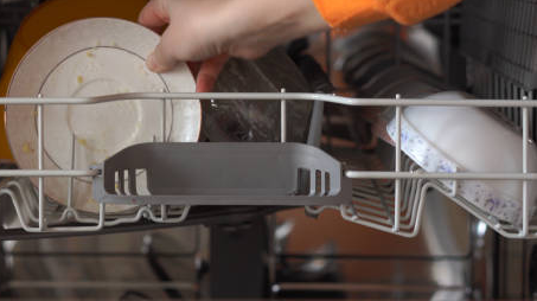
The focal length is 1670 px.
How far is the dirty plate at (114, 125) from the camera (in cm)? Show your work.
Edge pixels: (9, 143), (158, 37)
Real size ≈ 14.2 cm
Size in the image = sqrt((158 - 9)^2 + (143 - 37)^2) = 183 px
Distance = focal length * real size / size in the image = 1670 * 14.2 / 183 = 129.6 cm
